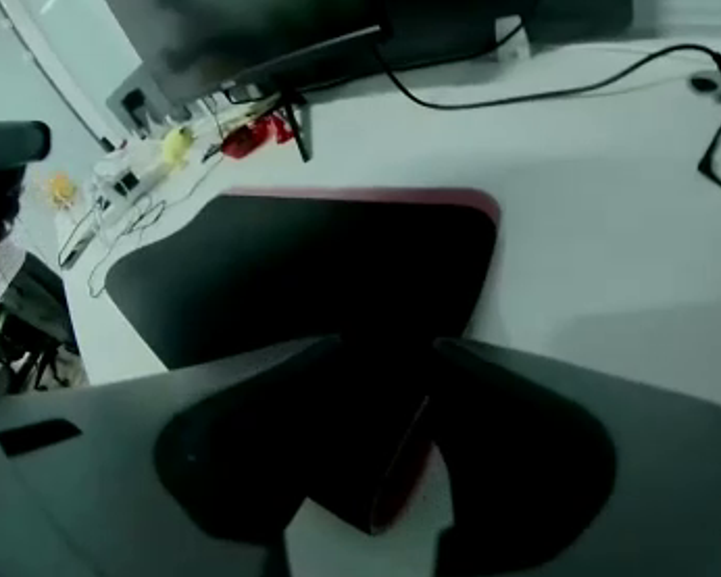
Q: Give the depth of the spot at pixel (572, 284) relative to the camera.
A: About 16.6 centimetres
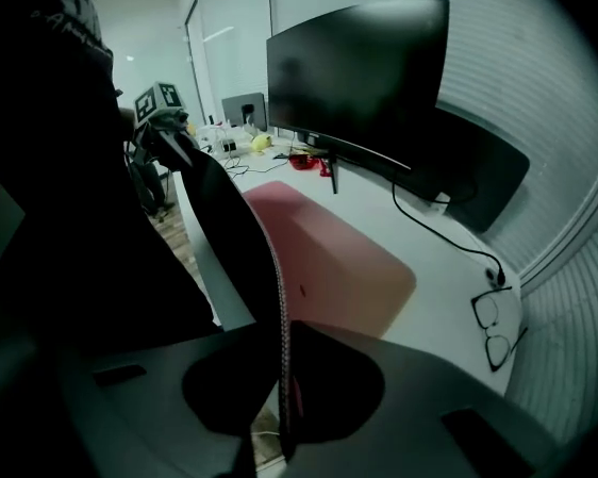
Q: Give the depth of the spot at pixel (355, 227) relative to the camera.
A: About 33.9 centimetres
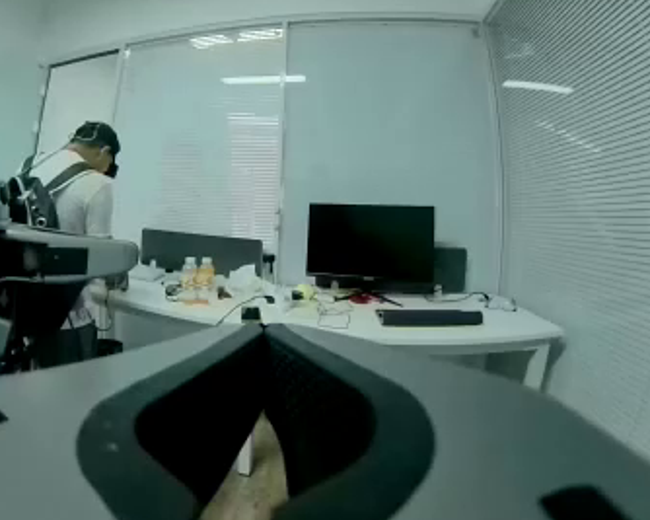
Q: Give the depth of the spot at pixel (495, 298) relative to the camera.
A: About 140.7 centimetres
